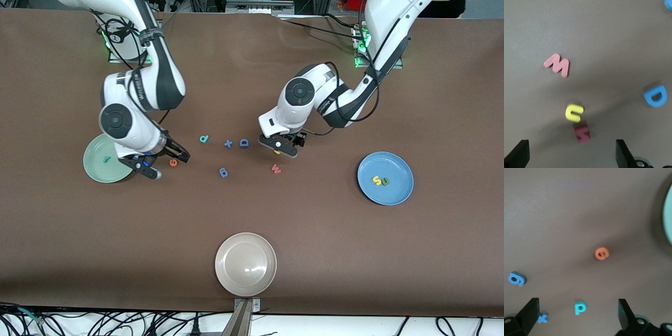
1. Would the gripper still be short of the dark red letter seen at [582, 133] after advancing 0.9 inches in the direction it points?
yep
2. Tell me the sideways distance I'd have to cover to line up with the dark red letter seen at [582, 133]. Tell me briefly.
About 0.4 inches right.
